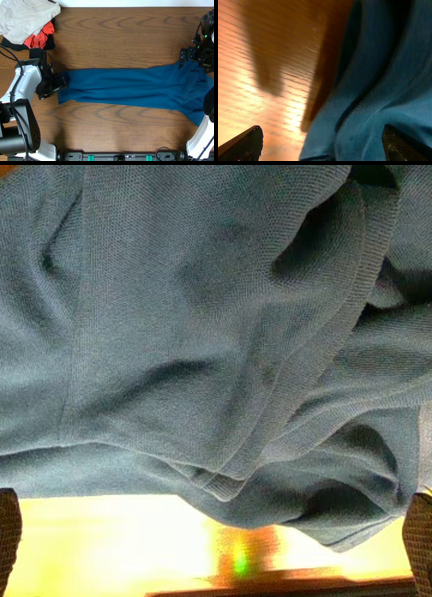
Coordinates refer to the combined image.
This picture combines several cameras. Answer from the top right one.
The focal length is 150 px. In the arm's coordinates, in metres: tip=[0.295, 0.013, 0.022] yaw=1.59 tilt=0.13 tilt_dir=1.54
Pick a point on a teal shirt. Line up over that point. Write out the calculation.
Teal shirt: at (407, 80)
Where the gripper would land: (313, 101)
Gap right in the picture ≈ 0.078 m
Gap up in the picture ≈ 0.020 m
Picture right, in the arm's axes = (cos(yaw), sin(yaw)) = (cos(1.59), sin(1.59)) = (-0.019, 1.000)
Picture up, in the arm's axes = (-sin(yaw), cos(yaw)) = (-1.000, -0.019)
Move = gap right * picture right + gap up * picture up = 0.078 * (-0.019, 1.000) + 0.020 * (-1.000, -0.019) = (-0.021, 0.078) m
Target = tip + move = (0.295, 0.013) + (-0.021, 0.078) = (0.274, 0.091) m
Length of the move = sqrt((-0.021)^2 + 0.078^2) = 0.081 m
Lined up already (within 0.02 m)? 0.081 >= 0.02, so no
